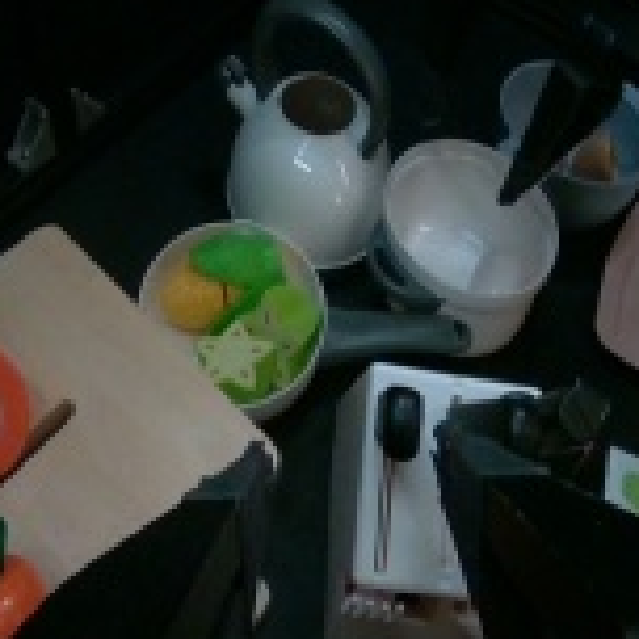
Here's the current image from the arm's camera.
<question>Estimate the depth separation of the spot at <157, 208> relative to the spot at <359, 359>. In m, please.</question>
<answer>0.072</answer>
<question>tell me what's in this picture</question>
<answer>a dim view of toy kitchen things on a dark surface, with a kettle, a pan of pretend food, a pot, a wooden board and a white toaster-like box near the dark gripper fingers.</answer>
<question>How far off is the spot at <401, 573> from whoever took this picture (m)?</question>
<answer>0.250</answer>
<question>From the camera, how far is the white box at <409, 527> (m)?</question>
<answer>0.254</answer>
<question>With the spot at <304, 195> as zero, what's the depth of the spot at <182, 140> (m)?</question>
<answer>0.081</answer>
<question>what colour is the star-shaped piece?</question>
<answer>it's light green.</answer>
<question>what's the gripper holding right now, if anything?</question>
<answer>nothing, its jaws look empty</answer>
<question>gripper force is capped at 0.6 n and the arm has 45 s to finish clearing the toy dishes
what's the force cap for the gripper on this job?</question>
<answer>0.6 n</answer>
